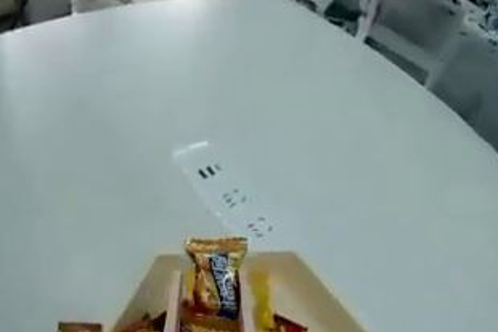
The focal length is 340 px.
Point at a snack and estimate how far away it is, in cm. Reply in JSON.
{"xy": [211, 303], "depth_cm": 12.6}
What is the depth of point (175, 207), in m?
0.329
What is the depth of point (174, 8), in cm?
67.0
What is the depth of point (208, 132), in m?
0.409
